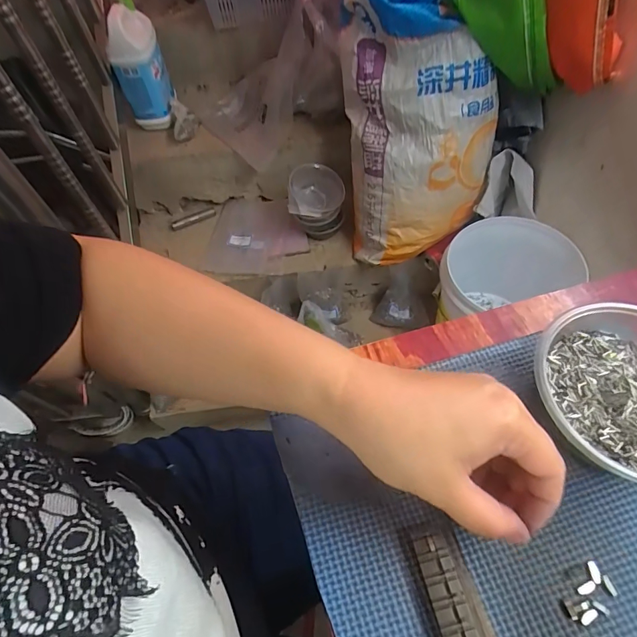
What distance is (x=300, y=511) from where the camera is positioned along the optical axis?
0.854 feet

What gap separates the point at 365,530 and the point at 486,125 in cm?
78.7

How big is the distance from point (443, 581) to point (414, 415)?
0.110 meters

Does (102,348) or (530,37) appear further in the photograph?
(530,37)

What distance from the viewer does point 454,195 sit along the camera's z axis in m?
0.856

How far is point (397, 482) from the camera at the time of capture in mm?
204

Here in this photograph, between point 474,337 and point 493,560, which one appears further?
point 474,337

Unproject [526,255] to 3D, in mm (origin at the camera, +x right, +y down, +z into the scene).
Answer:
(422, -127, 835)

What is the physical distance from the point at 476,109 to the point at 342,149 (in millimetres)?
414

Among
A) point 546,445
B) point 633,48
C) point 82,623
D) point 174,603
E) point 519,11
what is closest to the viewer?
point 82,623

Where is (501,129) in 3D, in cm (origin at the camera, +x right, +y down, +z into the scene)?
(43.1, -44.6, 97.0)

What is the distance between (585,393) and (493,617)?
0.470 feet

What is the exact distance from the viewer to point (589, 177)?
0.793m

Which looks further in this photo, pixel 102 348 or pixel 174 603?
pixel 102 348

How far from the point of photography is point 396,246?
0.915m

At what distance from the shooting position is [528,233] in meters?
0.830

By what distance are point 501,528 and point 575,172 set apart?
0.864 meters

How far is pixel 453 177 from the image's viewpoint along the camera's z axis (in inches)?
32.56

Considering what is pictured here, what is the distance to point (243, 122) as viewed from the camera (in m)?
1.105

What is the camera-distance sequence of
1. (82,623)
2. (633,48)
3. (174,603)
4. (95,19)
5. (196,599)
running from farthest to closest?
(95,19)
(633,48)
(196,599)
(174,603)
(82,623)

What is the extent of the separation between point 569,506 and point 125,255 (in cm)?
32.6

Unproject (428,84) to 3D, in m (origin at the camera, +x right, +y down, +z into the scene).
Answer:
(0.197, -0.420, 0.739)

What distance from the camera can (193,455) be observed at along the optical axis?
427 millimetres
